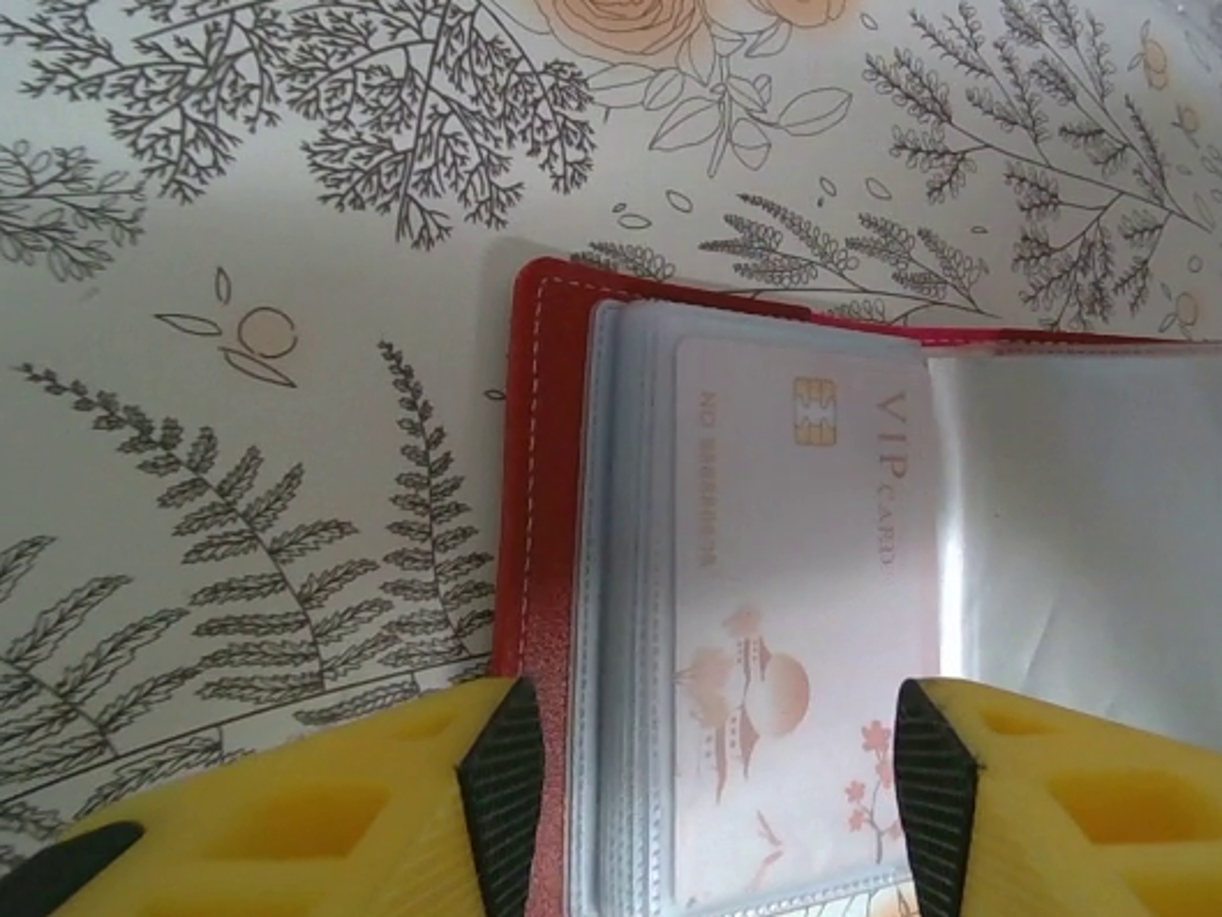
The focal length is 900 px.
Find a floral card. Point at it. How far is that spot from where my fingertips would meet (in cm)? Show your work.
Where the fingertips would meet: at (722, 718), depth ≈ 9.4 cm
Floral card: at (807, 451), depth ≈ 15.5 cm
Ahead = object depth - fingertip depth = 15.5 - 9.4 = 6.1 cm
Right of the fingertips ≈ 1.6 cm
Down from the fingertips ≈ -2.4 cm
Distance = √(ahead² + right² + down²) = √(6.1² + 1.6² + (-2.4)²) = 6.7 cm
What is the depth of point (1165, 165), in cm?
23.9
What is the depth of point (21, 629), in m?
0.108
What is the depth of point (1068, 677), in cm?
16.6
